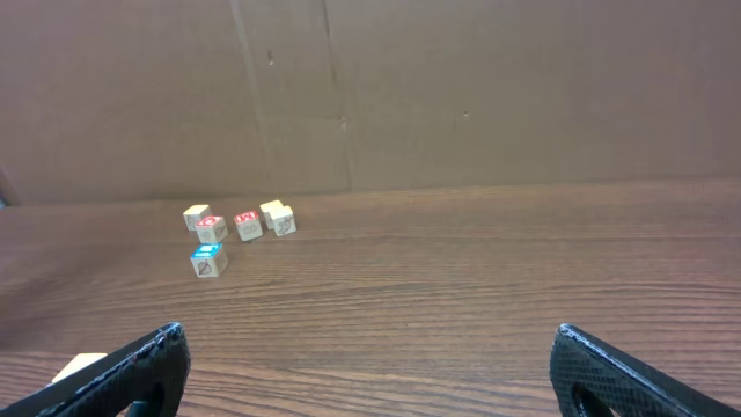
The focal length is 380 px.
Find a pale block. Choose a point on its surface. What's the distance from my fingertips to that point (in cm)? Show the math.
Where the fingertips would meet: at (366, 345), depth ≈ 9.5 cm
Pale block: at (212, 231), depth ≈ 53.2 cm
Ahead = object depth - fingertip depth = 53.2 - 9.5 = 43.7 cm
Right of the fingertips ≈ -22.0 cm
Down from the fingertips ≈ -0.1 cm
Total distance = sqrt(ahead^2 + right^2 + down^2) = sqrt(43.7^2 + (-22.0)^2 + (-0.1)^2) = 48.9 cm
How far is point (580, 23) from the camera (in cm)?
48.7
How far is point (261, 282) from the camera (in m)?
0.446
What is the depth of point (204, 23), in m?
0.575
